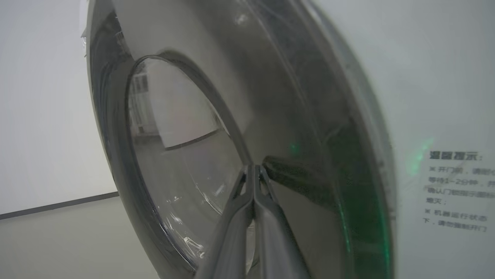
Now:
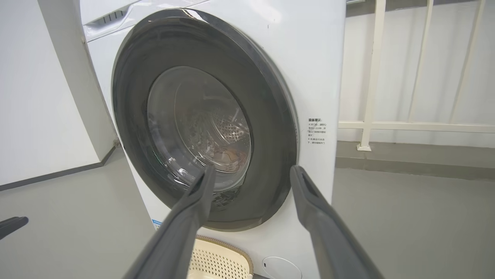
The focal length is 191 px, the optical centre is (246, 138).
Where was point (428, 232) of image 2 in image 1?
out of view
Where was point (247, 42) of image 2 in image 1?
out of view
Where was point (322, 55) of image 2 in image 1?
out of view
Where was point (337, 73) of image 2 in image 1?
out of view
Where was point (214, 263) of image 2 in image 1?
out of view
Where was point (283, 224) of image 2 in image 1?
out of view
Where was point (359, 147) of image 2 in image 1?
hidden
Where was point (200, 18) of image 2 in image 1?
out of view
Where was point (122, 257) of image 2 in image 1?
out of view
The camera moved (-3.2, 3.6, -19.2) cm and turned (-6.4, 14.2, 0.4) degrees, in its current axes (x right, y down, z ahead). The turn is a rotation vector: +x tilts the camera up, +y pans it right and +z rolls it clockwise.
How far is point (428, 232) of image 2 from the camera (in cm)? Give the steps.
Same point in image 1: out of view, so can't triangulate
Estimated depth: about 58.9 cm
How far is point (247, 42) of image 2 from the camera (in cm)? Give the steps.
Same point in image 1: out of view, so can't triangulate
Estimated depth: about 27.6 cm
